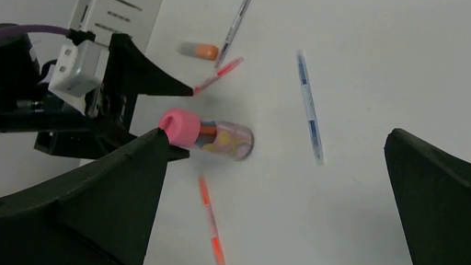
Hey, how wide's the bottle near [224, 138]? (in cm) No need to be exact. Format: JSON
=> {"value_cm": 4}
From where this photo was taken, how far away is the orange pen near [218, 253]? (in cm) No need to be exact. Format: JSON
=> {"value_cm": 48}
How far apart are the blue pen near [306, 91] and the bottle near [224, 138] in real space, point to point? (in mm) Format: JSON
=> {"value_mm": 119}
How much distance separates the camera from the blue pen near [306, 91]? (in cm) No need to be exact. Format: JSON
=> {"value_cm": 45}
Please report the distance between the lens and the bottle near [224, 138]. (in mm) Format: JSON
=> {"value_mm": 456}
